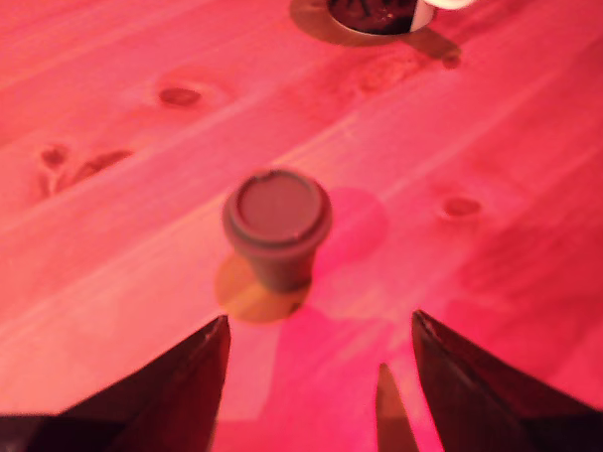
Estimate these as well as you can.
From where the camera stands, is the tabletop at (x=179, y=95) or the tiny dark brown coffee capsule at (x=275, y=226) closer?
the tiny dark brown coffee capsule
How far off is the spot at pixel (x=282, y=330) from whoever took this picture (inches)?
6.3 inches
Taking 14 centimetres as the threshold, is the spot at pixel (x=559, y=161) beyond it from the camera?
yes
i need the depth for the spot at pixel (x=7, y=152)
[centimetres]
21.7 centimetres
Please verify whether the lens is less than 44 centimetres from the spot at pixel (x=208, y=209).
yes
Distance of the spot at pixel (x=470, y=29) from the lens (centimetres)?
26.6 centimetres
